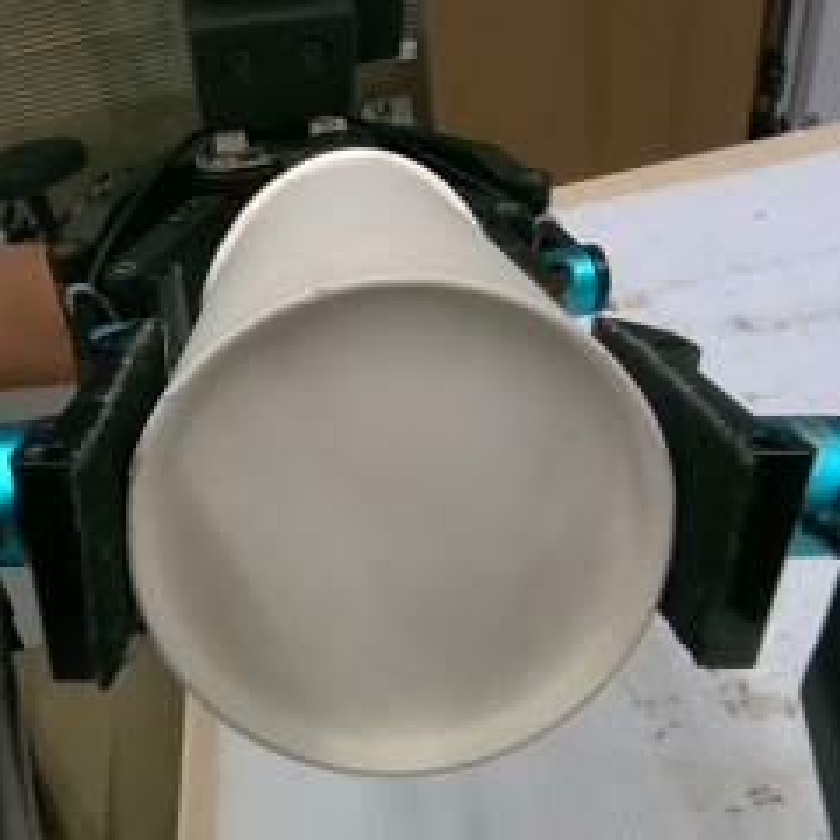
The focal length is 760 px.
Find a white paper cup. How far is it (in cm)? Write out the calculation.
Location: (404, 512)
Endpoints: (181, 678), (562, 312)
Apparent size = √((562 − 181)² + (678 − 312)²) = 528 px
Real size ≈ 5.5 cm
Distance from the camera = focal length × real size / apparent size = 760 × 5.5 / 528 = 7.9 cm
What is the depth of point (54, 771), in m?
0.372
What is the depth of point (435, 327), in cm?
7.0
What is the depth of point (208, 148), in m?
0.213
